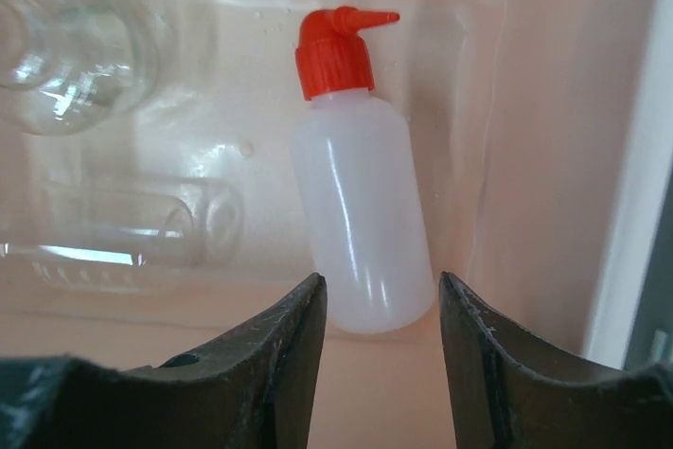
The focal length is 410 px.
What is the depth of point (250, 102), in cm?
22.3
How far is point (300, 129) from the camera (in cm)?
16.2
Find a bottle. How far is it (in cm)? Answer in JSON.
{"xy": [350, 151], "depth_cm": 15.8}
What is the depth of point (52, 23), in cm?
21.3
